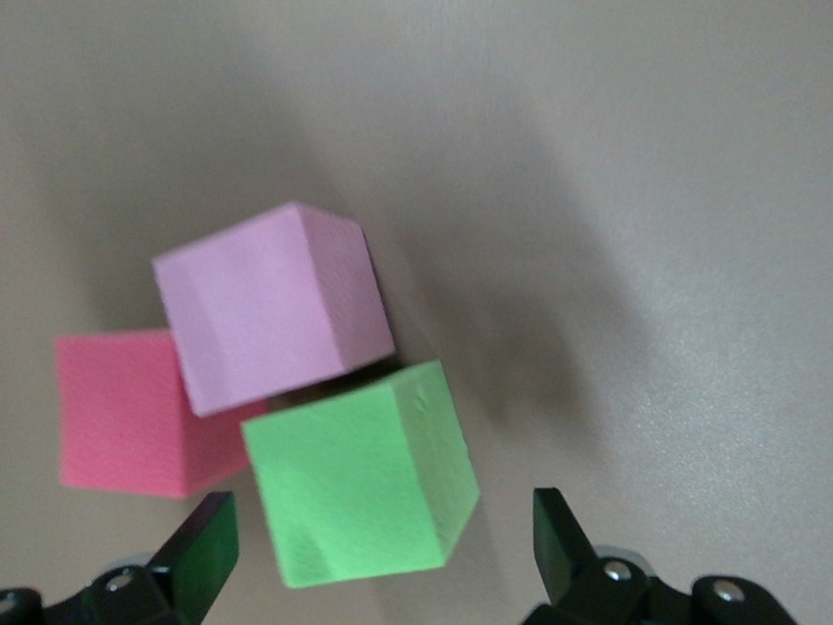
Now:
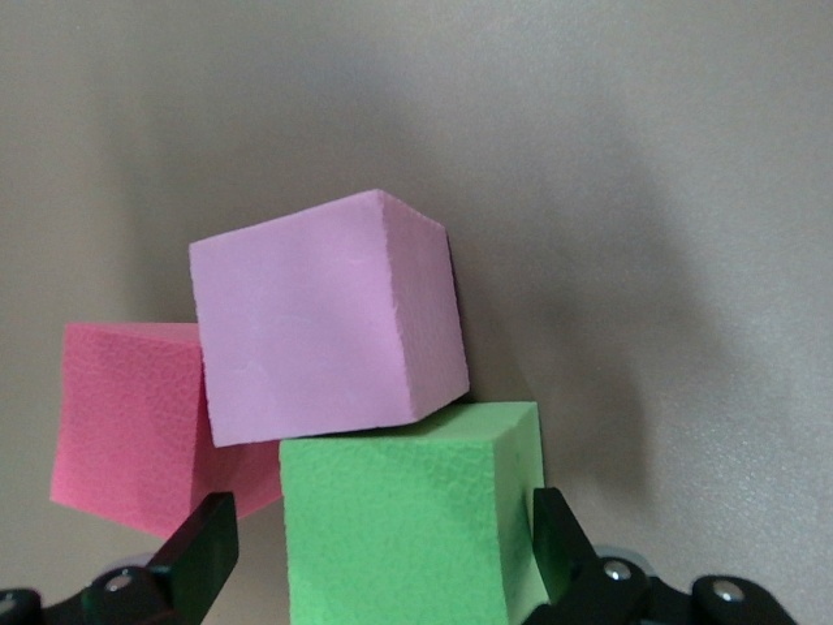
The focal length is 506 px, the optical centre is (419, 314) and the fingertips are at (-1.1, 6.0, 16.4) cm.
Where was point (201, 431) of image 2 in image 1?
[182, 406]
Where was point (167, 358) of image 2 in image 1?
[147, 356]
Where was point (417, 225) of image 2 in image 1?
[333, 225]
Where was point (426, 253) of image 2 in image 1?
[343, 245]
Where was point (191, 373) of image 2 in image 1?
[169, 364]
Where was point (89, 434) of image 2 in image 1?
[89, 425]
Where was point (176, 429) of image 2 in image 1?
[163, 409]
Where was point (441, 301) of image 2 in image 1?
[361, 281]
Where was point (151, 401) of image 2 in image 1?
[139, 392]
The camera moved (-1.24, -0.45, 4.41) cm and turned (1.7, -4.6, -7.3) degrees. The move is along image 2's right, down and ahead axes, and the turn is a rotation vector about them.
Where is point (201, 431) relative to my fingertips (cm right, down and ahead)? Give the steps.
Match in image 1: (182, 406)
Lens distortion: small
With the camera's turn undone = (182, 406) rotated by (-1.7, 4.6, 7.3) degrees = (218, 391)
Parallax in y = 391 - 431 = -40 px
Pixels from centre = 391 - 314 = 77 px
Depth = (focal length * move down - pixels from centre * move ahead) / parallax = (506 * (-0.45) - 77 * 4.41) / (-40) = (-227.7 - 339.57) / (-40) = -567.27 / (-40) = 14.2 cm
Right of the camera = (x - centre x) * depth / focal length = (201 - 419) * 14.2 / 506 = -6.1 cm
Down from the camera = (y - centre y) * depth / focal length = (431 - 314) * 14.2 / 506 = 3.3 cm
Offset = (right, down, depth) - fingertips = (-6.1, 3.3, 14.2) - (-1.1, 6.0, 16.4) = (-5.0, -2.7, -2.2) cm
Between the fingers? no
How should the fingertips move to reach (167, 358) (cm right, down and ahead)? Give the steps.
Match in image 1: (147, 356)
Lens distortion: small
With the camera's turn undone = (147, 356) rotated by (-1.7, 4.6, 7.3) degrees = (193, 338)
Parallax in x = 193 - 167 = 26 px
Pixels from centre = 193 - 419 = -226 px
Depth = (focal length * move right - pixels from centre * move ahead) / parallax = (506 * (-1.24) - (-226) * 4.41) / 26 = (-627.44 - (-996.66)) / 26 = 369.22 / 26 = 14.2 cm
Right of the camera = (x - centre x) * depth / focal length = (167 - 419) * 14.2 / 506 = -7.1 cm
Down from the camera = (y - centre y) * depth / focal length = (358 - 314) * 14.2 / 506 = 1.2 cm
Offset = (right, down, depth) - fingertips = (-7.1, 1.2, 14.2) - (-1.1, 6.0, 16.4) = (-6.0, -4.8, -2.2) cm
Between the fingers? no
